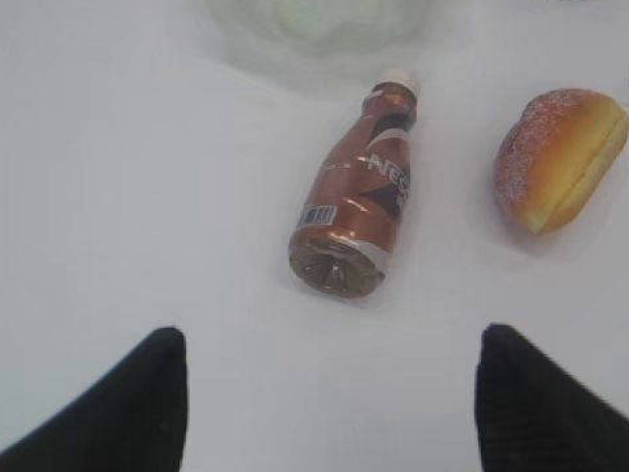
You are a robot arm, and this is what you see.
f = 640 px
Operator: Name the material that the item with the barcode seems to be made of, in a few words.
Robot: Plastic, with a printed wrapper
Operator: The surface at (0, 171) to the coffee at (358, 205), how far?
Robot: approx. 26.2 centimetres
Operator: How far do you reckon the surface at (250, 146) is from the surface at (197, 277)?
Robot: approx. 11.1 centimetres
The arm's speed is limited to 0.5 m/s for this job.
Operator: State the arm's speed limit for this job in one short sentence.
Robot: The arm's speed limit is 0.5 m/s.
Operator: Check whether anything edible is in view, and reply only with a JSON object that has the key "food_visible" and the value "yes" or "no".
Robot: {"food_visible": "yes"}
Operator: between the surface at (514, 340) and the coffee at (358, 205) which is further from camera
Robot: the coffee at (358, 205)
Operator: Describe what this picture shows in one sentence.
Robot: A brown bottle lies on a white surface beside a sugar-dusted bread bun, with part of a pale green object at the top edge and two dark gripper fingers at the bottom.
